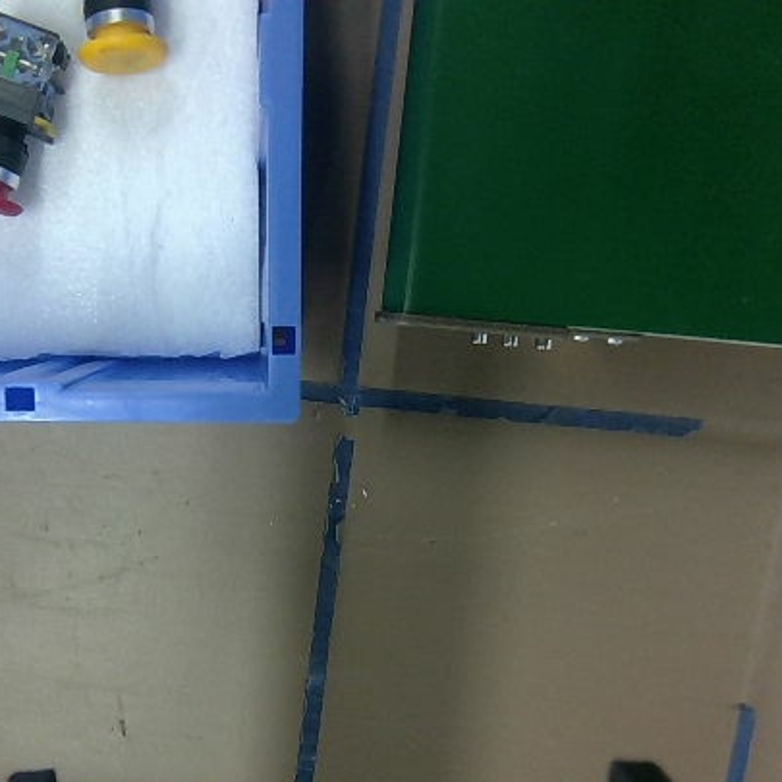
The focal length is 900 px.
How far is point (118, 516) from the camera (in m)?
0.466
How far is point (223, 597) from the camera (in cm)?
47.4
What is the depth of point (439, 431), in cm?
46.0
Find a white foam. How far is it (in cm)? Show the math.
Pixel: (128, 259)
Edge pixels: (72, 65), (74, 355)
Size in pixels = sqrt((74 - 72)**2 + (355 - 65)**2) = 290 px
Actual size ~ 12.8 cm
Distance from the camera = focal length * actual size / size in pixels = 900 * 12.8 / 290 = 39.7 cm
